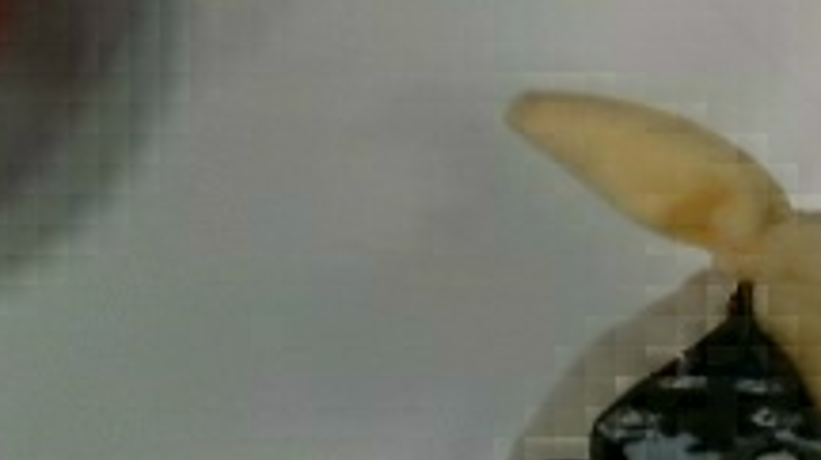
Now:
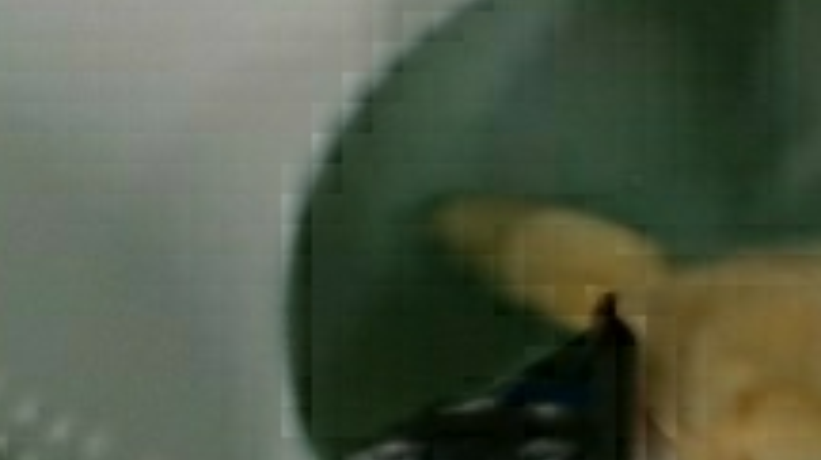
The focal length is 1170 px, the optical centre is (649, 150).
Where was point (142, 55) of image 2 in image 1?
out of view
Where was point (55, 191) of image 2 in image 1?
out of view
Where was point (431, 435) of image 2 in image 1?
on the gripper
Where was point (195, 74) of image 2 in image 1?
out of view
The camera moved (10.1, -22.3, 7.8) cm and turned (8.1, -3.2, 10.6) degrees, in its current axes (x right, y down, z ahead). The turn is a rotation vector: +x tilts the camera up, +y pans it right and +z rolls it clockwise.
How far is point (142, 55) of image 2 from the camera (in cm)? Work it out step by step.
Match in image 1: out of view, so can't triangulate
Depth by eye ≈ 23.7 cm
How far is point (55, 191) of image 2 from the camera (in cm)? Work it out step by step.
Match in image 1: out of view, so can't triangulate
Depth by eye ≈ 23.4 cm
